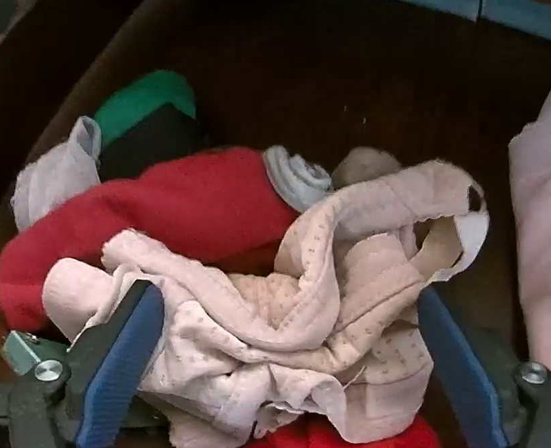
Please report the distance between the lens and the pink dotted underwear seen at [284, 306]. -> Approx. 11.9 centimetres.
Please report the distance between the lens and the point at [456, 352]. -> Approx. 8.1 centimetres.
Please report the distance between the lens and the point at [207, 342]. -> Approx. 11.3 centimetres.
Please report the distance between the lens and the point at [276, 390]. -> Approx. 11.6 centimetres.
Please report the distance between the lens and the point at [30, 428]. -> Approx. 5.7 centimetres.
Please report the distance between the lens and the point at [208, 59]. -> Approx. 24.6 centimetres.
